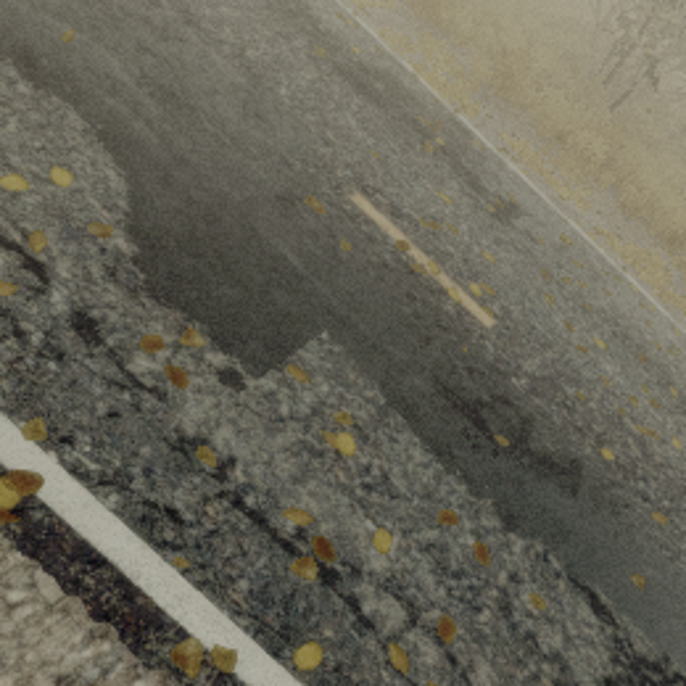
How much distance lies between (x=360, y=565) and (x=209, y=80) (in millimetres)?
4094

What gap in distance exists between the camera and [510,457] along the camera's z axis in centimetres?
558

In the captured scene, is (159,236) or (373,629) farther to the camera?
(159,236)

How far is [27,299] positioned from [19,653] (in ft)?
5.67

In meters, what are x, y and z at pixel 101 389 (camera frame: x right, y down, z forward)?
(-1.10, 0.23, 4.31)

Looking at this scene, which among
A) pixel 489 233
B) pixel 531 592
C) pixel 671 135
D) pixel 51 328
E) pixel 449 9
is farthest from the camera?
pixel 671 135

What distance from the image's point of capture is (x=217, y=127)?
20.9ft

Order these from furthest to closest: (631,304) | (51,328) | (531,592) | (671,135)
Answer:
(671,135) → (631,304) → (531,592) → (51,328)

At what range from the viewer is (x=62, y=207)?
16.4 ft

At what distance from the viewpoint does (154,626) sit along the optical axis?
368 centimetres

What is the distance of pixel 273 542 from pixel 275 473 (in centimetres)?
41

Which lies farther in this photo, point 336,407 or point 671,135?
point 671,135

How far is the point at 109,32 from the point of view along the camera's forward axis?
6.43 meters

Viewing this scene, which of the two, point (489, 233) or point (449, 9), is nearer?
point (489, 233)

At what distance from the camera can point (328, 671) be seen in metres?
3.87

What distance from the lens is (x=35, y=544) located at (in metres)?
3.73

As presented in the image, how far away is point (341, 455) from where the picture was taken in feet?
15.7

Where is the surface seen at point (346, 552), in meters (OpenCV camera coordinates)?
(0.05, 1.08, 4.36)

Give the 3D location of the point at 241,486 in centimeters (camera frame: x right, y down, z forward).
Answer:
(-46, 72, 432)

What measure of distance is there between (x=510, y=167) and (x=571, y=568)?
5.75m

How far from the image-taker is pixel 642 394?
290 inches

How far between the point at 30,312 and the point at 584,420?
4.01 metres

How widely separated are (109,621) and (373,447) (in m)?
1.80
